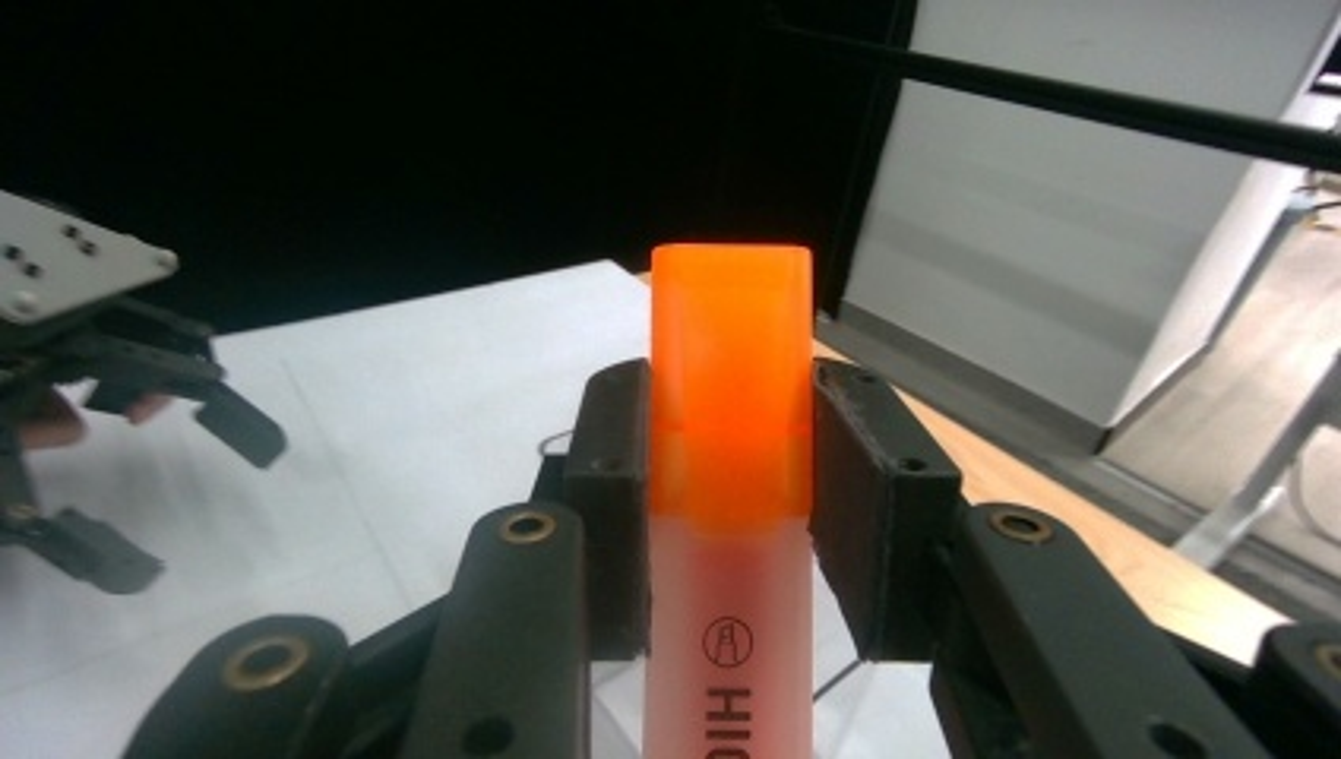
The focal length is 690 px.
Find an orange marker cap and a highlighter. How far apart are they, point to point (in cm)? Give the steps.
Orange marker cap: at (732, 314), depth ≈ 9.8 cm
Highlighter: at (729, 472), depth ≈ 9.6 cm
Gap across the image ≈ 2.2 cm
Depth gap = 9.8 - 9.6 = 0.2 cm
Straight-line distance = √(gap across the image² + depth gap²) = √(2.2² + 0.2²) = 2.2 cm
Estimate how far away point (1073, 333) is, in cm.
152.8
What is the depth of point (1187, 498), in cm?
145.3
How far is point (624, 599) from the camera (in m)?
0.08
